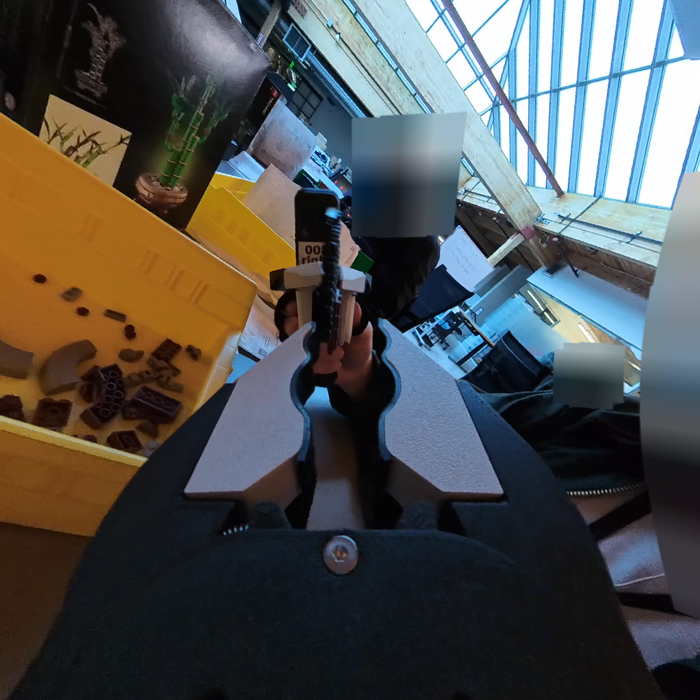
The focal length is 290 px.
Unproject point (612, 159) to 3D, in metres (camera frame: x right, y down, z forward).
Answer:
(4.393, -3.186, 4.911)

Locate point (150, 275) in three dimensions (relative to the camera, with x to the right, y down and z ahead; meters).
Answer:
(-0.185, -0.069, 0.273)

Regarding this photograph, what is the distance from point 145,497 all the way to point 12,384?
214 millimetres

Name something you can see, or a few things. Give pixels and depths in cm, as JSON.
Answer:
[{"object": "dark set box", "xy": [144, 94], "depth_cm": 27.8}, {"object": "yellow bin", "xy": [125, 257], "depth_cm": 26.1}]

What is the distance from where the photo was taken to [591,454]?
1.166 ft

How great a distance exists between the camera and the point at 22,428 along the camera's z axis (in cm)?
10.0

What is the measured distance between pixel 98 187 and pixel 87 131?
0.087m

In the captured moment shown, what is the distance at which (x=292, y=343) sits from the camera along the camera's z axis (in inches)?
4.51

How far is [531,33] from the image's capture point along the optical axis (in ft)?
15.696

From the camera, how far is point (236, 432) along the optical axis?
0.254 feet

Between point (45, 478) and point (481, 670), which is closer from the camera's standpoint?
point (481, 670)

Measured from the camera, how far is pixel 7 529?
0.149 metres

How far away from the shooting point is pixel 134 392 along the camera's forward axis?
0.240m

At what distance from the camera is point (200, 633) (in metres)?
0.042

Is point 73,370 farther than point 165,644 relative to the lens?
Yes

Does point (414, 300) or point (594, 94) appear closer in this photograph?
point (414, 300)

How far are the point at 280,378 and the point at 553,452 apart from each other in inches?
16.45

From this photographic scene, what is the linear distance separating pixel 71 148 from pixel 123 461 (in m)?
0.320
